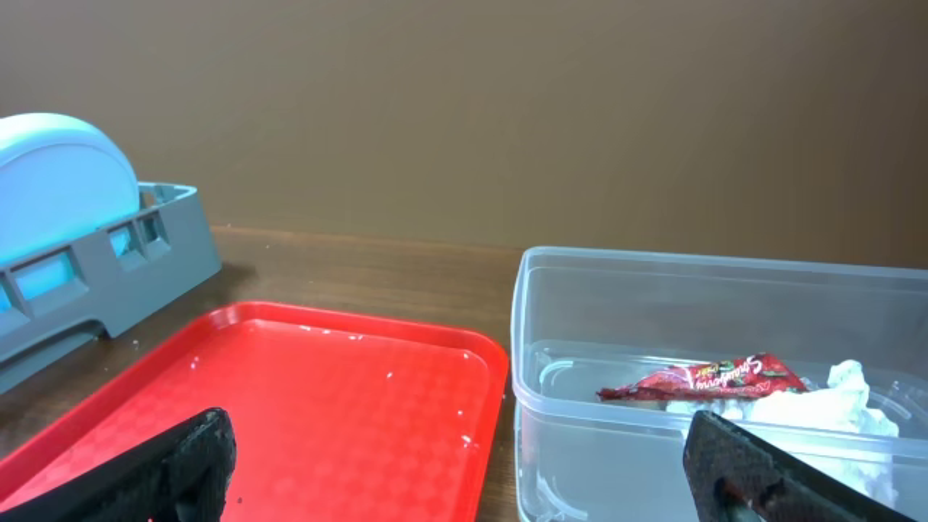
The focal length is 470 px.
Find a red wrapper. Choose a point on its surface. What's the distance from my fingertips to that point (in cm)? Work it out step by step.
Where the fingertips would meet: at (458, 432), depth ~ 9.5 cm
Red wrapper: at (756, 376), depth ~ 34.3 cm
Forward = object depth - fingertip depth = 34.3 - 9.5 = 24.8 cm
Right of the fingertips ~ 21.8 cm
Down from the fingertips ~ 5.0 cm
Straight-line distance = sqrt(forward**2 + right**2 + down**2) = sqrt(24.8**2 + 21.8**2 + 5.0**2) = 33.4 cm
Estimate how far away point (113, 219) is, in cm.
43.8
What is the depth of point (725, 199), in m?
0.561
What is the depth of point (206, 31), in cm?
59.0
